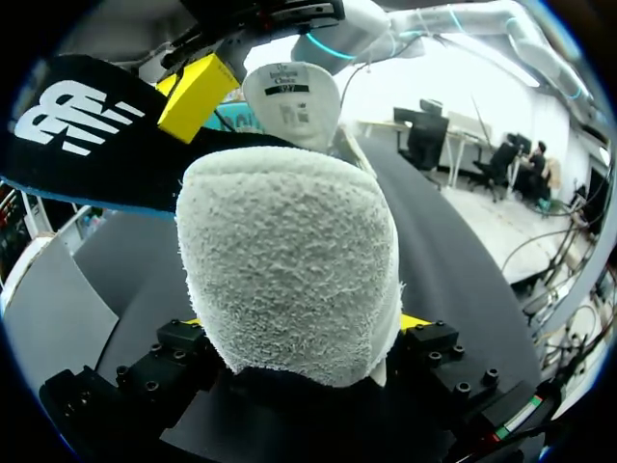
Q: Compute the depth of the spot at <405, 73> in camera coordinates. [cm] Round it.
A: 200 cm
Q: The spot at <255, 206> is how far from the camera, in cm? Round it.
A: 5 cm
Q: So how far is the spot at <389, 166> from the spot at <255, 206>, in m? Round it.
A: 0.45 m
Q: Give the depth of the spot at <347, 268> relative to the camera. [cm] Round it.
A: 5 cm
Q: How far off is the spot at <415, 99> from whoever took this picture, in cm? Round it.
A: 222 cm
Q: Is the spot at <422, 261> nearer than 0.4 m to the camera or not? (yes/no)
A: yes
